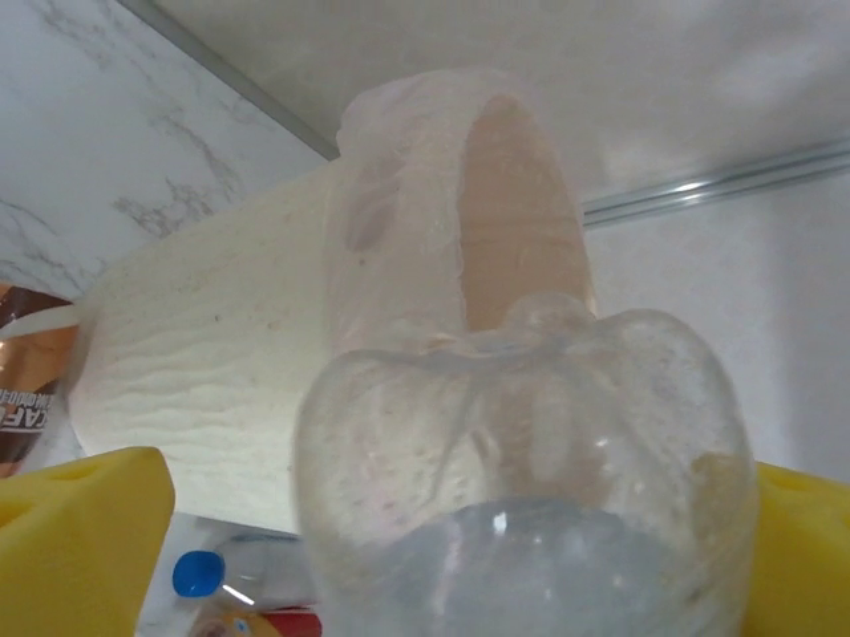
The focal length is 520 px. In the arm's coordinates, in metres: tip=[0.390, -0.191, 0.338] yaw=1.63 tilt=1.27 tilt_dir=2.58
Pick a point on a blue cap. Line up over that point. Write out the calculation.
Blue cap: at (199, 569)
Where the gripper would land: left of the picture
Offset right in the picture ≈ 0.194 m
Offset up in the picture ≈ -0.045 m
Picture right, in the arm's axes = (cos(yaw), sin(yaw)) = (cos(1.63), sin(1.63)) = (-0.059, 0.998)
Picture up, in the arm's axes = (-sin(yaw), cos(yaw)) = (-0.998, -0.059)
Move = offset right × picture right + offset up × picture up = 0.194 × (-0.059, 0.998) + (-0.045) × (-0.998, -0.059) = (0.033, 0.196) m
New position = tip + move = (0.390, -0.191) + (0.033, 0.196) = (0.423, 0.005) m
Length of the move = √(0.033² + 0.196²) = 0.199 m
Lined up already (within 0.02 m)? 0.199 ≥ 0.02, so no
